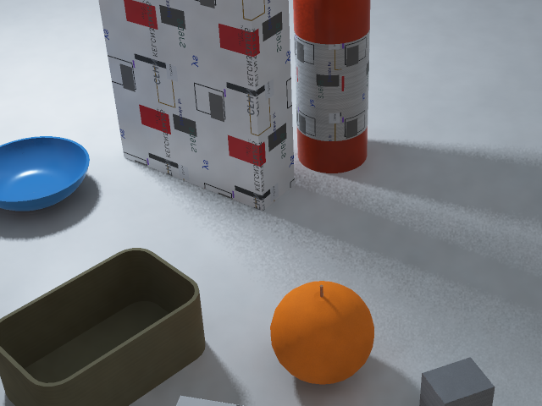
How much distance separates the camera from point <34, 45> (millimeters)? Answer: Roughly 1252 mm.
camera to point <158, 151> distance pls
Measure in millimeters. Answer: Roughly 959 mm.
how far point <367, 393> from the bin seen at <98, 327>
Measure in millimeters. Answer: Roughly 237 mm.
Between the bowl seen at <40, 172> and point <367, 393>, which is at greater depth? Answer: The bowl seen at <40, 172>.
I need to know if the bin seen at <98, 327> is closer than 500 mm to the camera. Answer: No.
I need to know: is point <270, 358> over 1000 mm from the camera? Answer: No.
What's the spatial distance between the bowl seen at <40, 172> and point <223, 314> (millimeters)? Answer: Roughly 312 mm.
